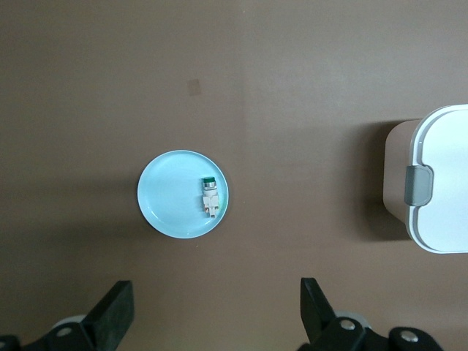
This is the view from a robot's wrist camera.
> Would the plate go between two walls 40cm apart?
Yes.
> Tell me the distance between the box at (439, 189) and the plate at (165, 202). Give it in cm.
49cm.
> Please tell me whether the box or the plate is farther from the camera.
The plate.
